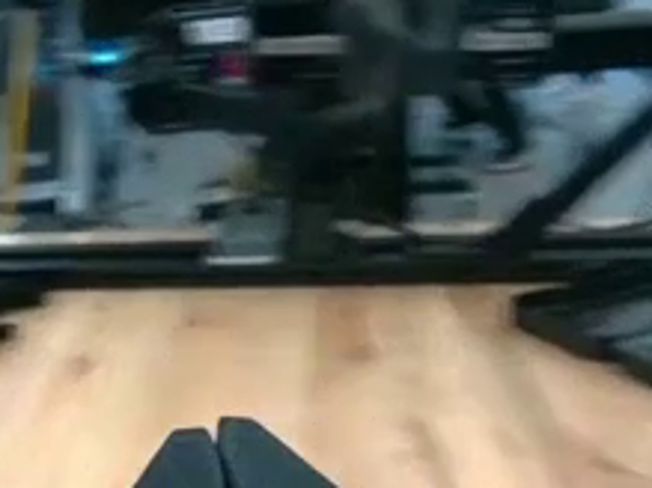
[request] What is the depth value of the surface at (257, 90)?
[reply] 61.5cm
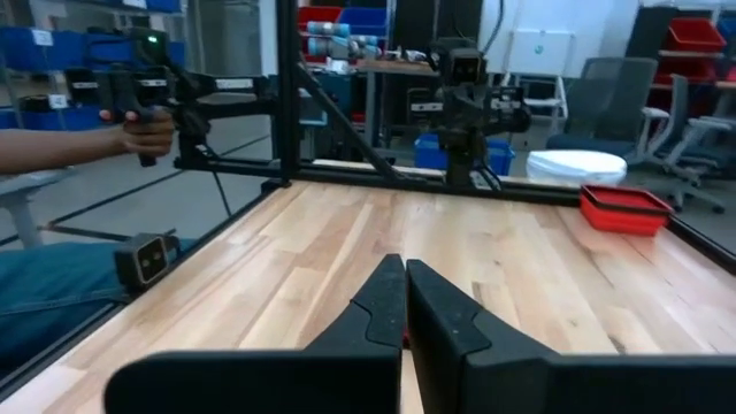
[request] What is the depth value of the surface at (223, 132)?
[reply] 459.4cm
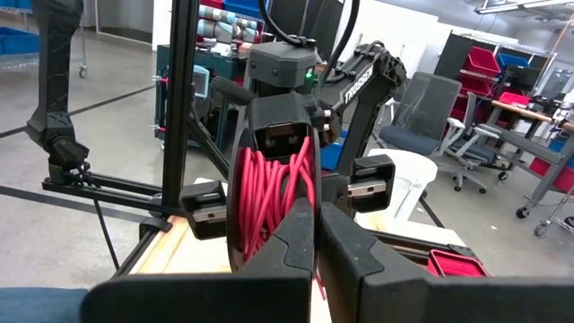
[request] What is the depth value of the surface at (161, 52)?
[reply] 225.9cm
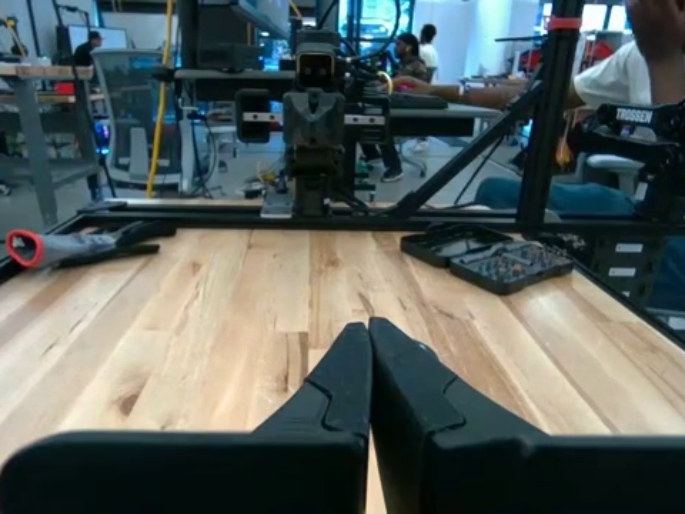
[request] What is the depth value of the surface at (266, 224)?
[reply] 76.7cm
